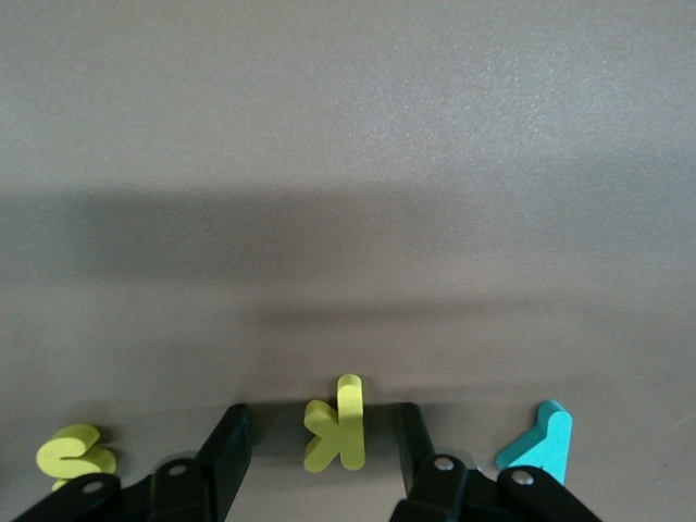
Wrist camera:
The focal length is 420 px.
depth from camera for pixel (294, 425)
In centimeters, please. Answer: It's roughly 15.3 centimeters from the lens.
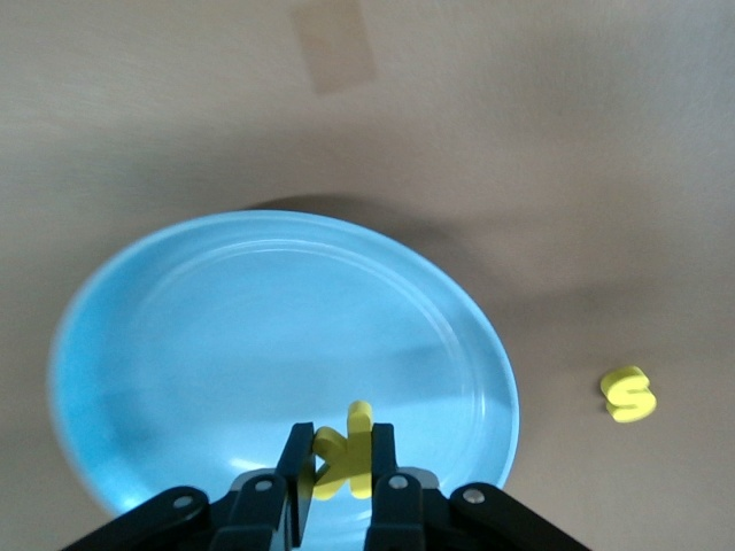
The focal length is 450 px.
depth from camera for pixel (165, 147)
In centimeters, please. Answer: It's roughly 17.1 centimeters from the lens.
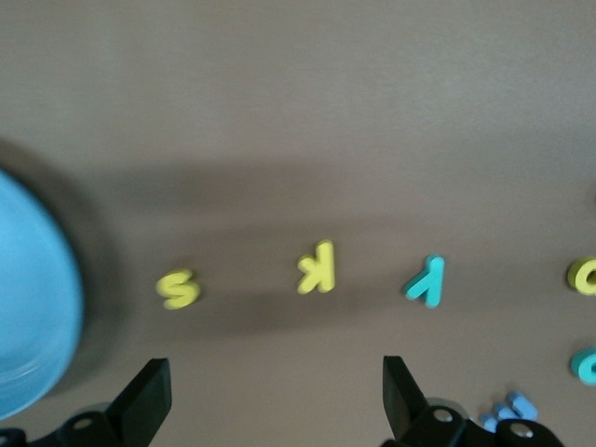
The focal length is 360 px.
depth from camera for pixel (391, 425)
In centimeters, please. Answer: It's roughly 13.4 centimeters from the lens.
